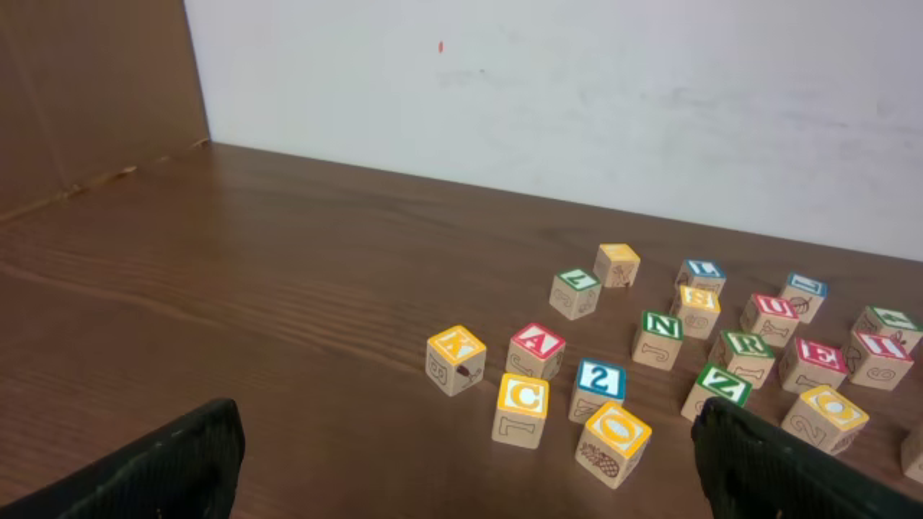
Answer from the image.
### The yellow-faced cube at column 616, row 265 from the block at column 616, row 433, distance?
20.0 centimeters.

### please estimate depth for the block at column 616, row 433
26.5 centimeters.

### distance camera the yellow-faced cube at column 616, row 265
43.3 centimeters.

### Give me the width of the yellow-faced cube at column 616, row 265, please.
4.1 centimeters.

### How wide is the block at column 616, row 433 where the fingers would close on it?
3.4 centimeters.

